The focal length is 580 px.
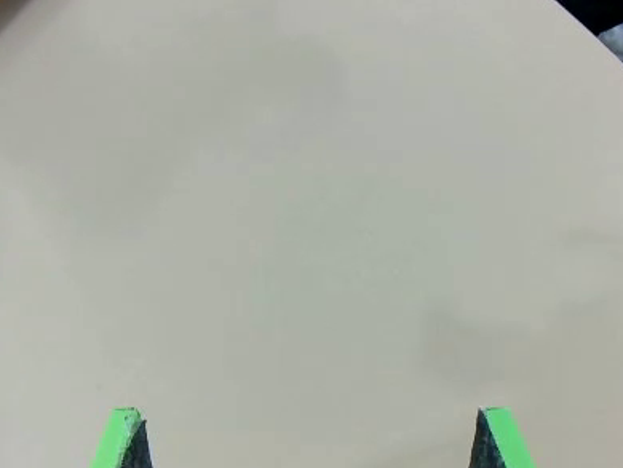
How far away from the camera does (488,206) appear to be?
0.412 metres

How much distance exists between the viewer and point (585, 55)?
0.437m

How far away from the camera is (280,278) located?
1.316 feet

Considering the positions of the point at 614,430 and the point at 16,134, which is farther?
the point at 16,134

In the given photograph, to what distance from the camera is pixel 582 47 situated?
43.8cm

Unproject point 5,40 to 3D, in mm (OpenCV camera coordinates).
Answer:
(-258, -165, 423)

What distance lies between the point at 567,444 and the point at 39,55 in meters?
0.513

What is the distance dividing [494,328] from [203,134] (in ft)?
0.827

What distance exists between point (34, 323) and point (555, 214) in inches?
15.75

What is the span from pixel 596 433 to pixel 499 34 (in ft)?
1.072

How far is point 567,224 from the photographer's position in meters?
0.411

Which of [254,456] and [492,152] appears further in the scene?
[492,152]

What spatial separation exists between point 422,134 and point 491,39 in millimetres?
106

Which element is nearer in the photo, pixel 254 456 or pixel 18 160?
pixel 254 456

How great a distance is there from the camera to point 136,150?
0.405 m

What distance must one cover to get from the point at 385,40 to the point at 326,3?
0.178 feet

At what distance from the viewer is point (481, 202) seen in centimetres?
41.3

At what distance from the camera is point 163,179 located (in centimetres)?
41.0

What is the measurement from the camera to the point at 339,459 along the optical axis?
0.381 meters

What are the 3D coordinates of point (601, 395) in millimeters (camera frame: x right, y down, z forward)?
(221, 121, 390)

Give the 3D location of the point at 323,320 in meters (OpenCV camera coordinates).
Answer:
(0.008, 0.060, 0.397)
